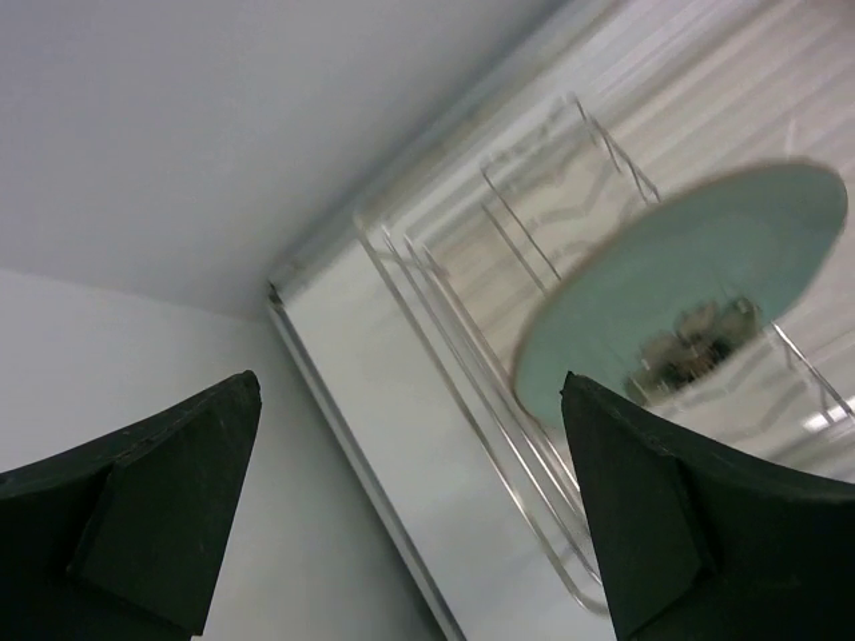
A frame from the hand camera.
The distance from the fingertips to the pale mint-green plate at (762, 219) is 20 cm.
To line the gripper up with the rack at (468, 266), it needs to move 4 cm to the right.
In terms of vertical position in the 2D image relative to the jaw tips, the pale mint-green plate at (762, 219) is further up.
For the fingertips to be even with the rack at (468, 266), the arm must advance 25 cm.
